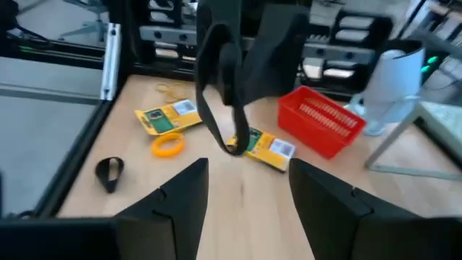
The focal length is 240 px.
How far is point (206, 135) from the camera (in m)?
0.43
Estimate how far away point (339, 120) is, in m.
0.49
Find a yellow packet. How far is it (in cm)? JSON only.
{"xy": [263, 147], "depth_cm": 41.8}
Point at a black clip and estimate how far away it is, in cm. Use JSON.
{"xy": [109, 172], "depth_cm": 32.9}
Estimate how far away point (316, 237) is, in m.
0.08
